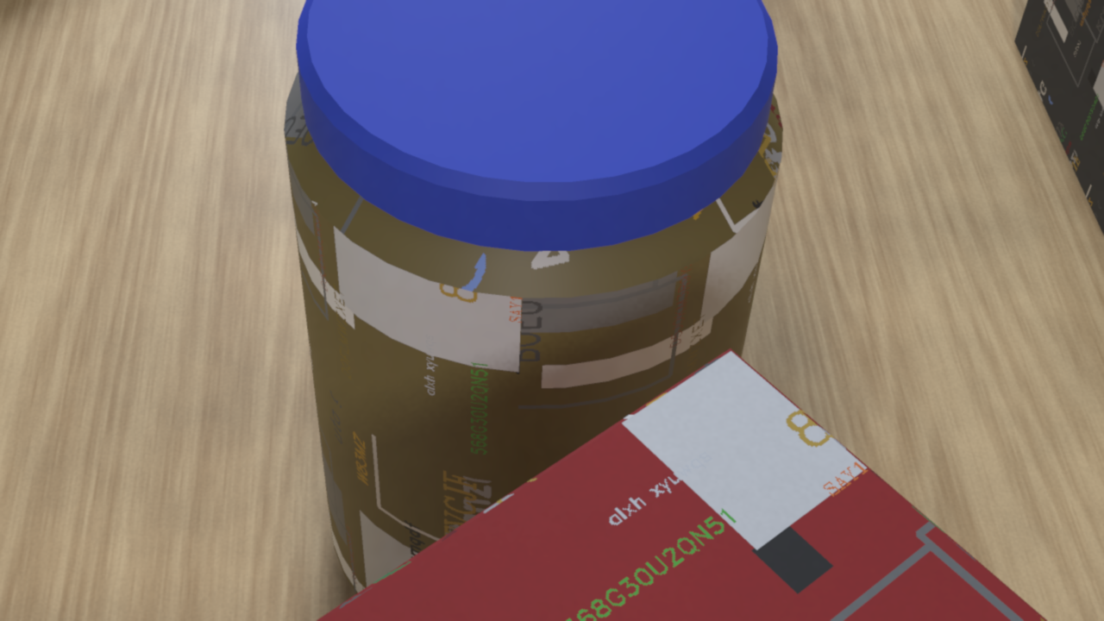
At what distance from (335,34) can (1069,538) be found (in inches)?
8.69

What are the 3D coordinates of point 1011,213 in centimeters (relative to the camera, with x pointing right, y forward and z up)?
(13.2, 44.7, 2.8)

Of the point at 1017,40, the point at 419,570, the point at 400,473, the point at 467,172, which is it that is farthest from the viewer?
the point at 1017,40

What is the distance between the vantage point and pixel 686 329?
0.876 ft

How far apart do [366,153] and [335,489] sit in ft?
0.347

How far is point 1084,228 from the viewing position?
444 mm

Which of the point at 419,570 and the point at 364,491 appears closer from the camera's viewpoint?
the point at 419,570

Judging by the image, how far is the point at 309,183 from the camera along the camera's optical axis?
26.1 centimetres

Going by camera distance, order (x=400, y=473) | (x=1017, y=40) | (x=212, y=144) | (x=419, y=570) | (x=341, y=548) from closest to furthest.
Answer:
(x=419, y=570) → (x=400, y=473) → (x=341, y=548) → (x=212, y=144) → (x=1017, y=40)

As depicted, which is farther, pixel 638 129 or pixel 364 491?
pixel 364 491

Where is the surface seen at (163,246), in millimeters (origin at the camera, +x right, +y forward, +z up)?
(-106, 426, 18)

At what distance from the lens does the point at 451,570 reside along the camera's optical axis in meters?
0.164

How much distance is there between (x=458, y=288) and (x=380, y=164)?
0.92 inches

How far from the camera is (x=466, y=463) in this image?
28.3 centimetres

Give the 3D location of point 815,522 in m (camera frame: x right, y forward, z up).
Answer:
(0.029, 0.170, -0.023)

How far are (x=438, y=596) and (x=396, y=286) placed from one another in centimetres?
9.9

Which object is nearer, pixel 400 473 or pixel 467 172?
pixel 467 172

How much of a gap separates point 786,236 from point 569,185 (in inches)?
8.28

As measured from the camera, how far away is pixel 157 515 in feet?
1.205

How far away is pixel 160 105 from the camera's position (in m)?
0.464

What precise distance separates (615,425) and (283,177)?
0.934ft

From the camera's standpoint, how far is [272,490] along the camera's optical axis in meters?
0.373

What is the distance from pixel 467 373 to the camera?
264 mm
